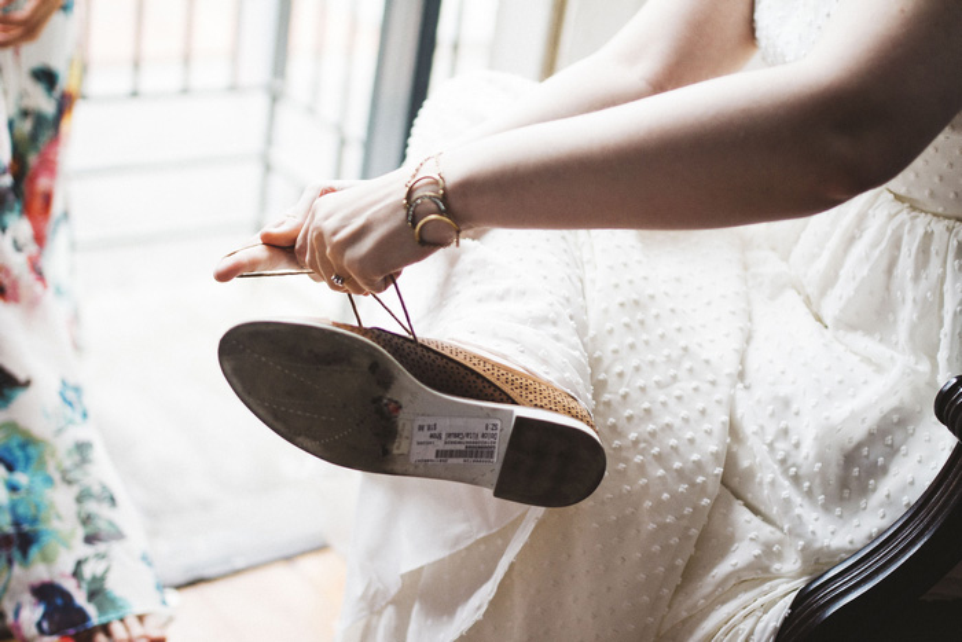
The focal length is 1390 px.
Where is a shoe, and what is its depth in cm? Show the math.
Pixel: (414, 410)
Edges: (219, 352), (603, 462)
Apparent span = sqrt((603 - 219)**2 + (462 - 352)**2) = 399 px
Actual span ~ 26.1 cm
Distance from the camera = focal length * actual span / apparent span = 1390 * 26.1 / 399 = 90.9 cm
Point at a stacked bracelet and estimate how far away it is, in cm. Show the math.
Pixel: (428, 200)
Edges: (423, 160), (434, 246)
Apparent span = sqrt((434 - 423)**2 + (246 - 160)**2) = 87 px
Actual span ~ 5.9 cm
Distance from the camera = focal length * actual span / apparent span = 1390 * 5.9 / 87 = 94.3 cm
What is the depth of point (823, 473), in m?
0.956
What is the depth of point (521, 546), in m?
0.940
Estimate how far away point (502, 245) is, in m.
1.017
